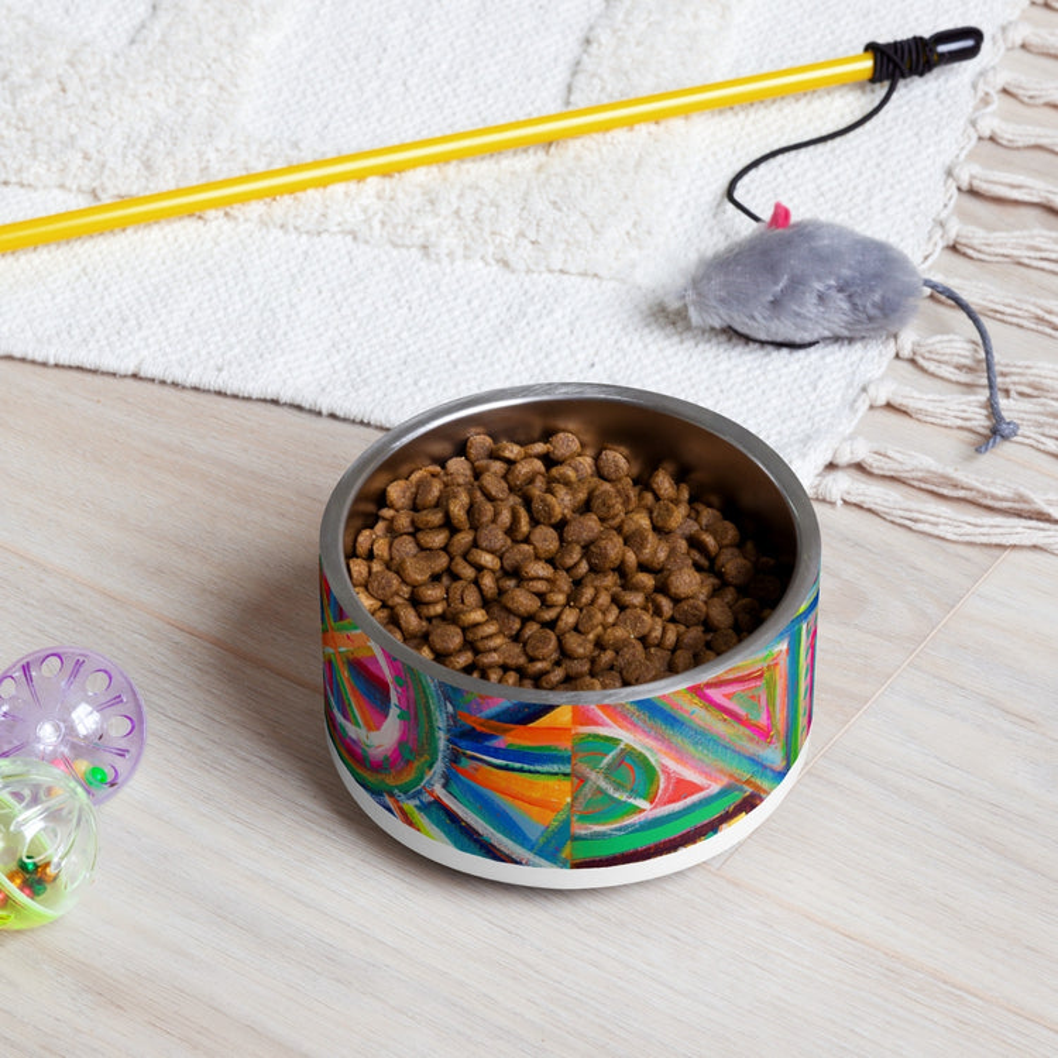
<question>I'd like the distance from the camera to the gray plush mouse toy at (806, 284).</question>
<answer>Its depth is about 30.5 in.</answer>
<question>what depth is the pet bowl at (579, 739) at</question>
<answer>Around 23.2 in.</answer>
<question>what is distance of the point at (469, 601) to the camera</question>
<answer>About 25.4 in.</answer>
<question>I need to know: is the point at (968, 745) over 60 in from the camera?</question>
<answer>no</answer>
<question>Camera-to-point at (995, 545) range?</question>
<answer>About 29.0 in from the camera.</answer>
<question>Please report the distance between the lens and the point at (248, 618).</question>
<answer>It's 28.1 in away.</answer>
